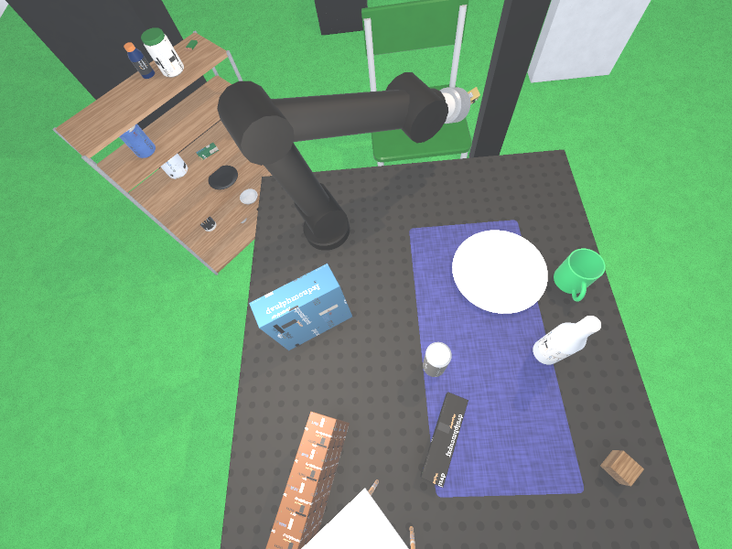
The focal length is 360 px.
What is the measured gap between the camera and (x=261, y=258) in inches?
40.87

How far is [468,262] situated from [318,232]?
1.324ft

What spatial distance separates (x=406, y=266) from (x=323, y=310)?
11.26 inches

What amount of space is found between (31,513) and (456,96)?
232.2cm

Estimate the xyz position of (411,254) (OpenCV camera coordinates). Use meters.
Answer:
(0.125, -0.054, 0.997)

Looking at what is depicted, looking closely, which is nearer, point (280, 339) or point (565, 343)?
point (565, 343)

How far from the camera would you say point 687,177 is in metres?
1.938

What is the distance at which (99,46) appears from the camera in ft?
5.111

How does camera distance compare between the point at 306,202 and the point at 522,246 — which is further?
the point at 522,246

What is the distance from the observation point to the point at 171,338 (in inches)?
72.56

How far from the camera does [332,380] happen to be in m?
0.877

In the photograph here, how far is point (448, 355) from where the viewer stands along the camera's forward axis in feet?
2.434

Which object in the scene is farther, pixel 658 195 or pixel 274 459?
pixel 658 195

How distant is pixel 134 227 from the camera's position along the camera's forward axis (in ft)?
7.083

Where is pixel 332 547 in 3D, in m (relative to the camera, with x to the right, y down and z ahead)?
(-0.045, 0.364, 0.482)

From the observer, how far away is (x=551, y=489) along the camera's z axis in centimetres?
74.3

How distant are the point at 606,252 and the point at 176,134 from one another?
6.650ft
